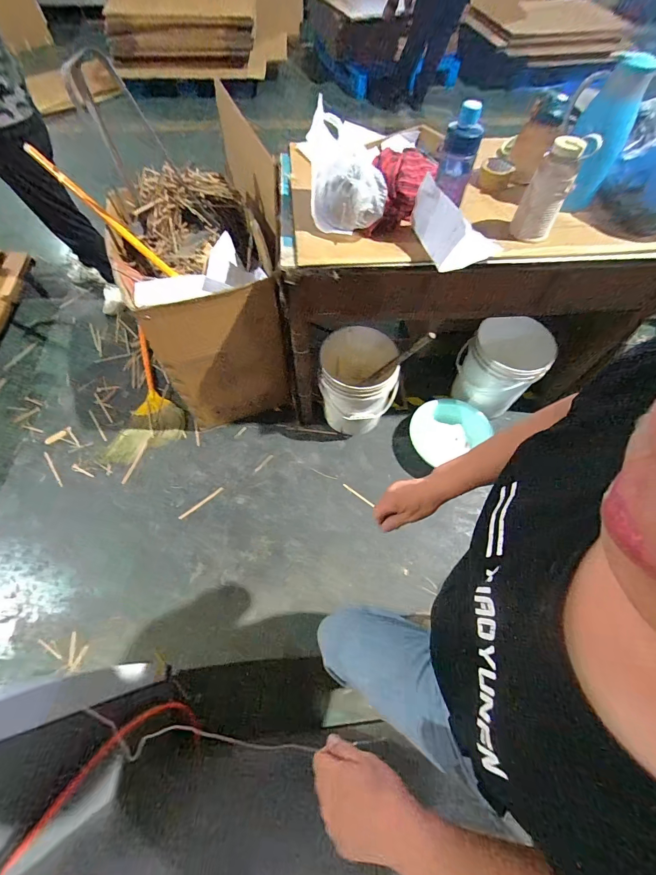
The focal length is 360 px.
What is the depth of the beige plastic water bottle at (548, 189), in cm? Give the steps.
Opposite edges: (573, 136), (522, 241)
Actual size: about 32.5 cm
Size in the image = sqrt((573 - 522)^2 + (241 - 136)^2) = 117 px
Distance from the camera = focal length * actual size / size in the image = 360 * 32.5 / 117 = 100.0 cm
